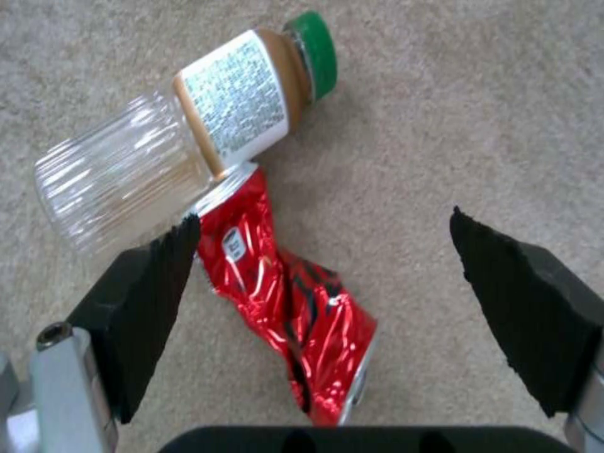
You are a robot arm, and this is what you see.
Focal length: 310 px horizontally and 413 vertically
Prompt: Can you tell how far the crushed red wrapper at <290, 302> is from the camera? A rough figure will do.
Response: It's roughly 15 cm from the lens.

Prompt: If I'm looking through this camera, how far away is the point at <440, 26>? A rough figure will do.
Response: 24 cm from the camera.

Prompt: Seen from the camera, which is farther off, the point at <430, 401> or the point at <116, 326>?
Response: The point at <430, 401> is the farther one.

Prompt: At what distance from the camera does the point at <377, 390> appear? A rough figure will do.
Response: About 19 cm.

